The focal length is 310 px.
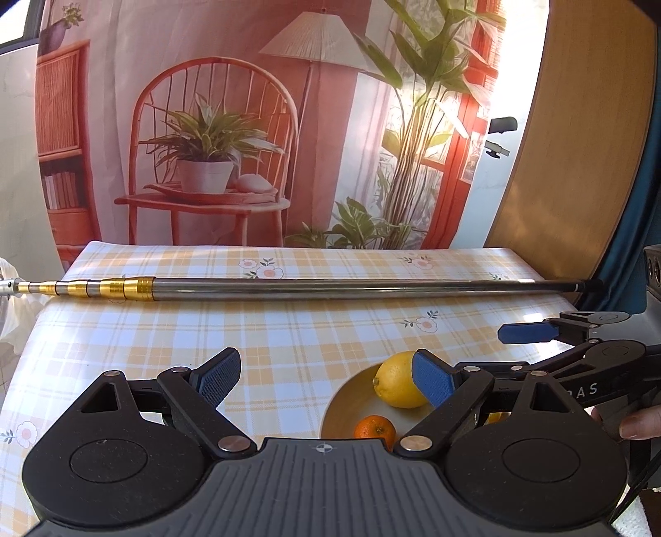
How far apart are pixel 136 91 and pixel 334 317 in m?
0.663

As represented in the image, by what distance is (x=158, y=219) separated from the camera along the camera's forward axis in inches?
28.24

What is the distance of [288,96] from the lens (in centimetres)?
59.9

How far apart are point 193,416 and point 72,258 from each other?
979 millimetres

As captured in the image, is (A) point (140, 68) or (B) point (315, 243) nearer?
(A) point (140, 68)

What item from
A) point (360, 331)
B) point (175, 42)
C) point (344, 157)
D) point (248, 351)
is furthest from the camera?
point (344, 157)

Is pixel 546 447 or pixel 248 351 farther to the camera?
pixel 248 351

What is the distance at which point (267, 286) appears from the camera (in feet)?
1.223

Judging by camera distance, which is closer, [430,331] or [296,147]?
[430,331]

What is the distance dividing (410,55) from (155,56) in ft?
1.915

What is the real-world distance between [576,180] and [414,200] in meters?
0.447

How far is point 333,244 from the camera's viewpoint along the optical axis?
0.857 meters

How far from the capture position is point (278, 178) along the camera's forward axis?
719 millimetres

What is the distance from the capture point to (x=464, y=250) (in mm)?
616

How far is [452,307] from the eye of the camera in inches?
16.95

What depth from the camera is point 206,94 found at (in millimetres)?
561

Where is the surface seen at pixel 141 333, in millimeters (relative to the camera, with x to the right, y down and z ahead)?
(-206, 61, 300)

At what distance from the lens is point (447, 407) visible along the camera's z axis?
0.074 metres

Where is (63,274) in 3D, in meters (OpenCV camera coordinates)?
(-0.852, -0.014, 0.736)

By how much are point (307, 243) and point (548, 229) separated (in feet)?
2.116

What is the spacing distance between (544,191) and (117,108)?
1.036 m

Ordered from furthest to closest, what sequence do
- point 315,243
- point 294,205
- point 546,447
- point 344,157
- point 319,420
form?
point 315,243, point 294,205, point 344,157, point 319,420, point 546,447

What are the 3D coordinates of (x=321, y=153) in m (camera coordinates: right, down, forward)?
(-0.009, -0.301, 0.699)
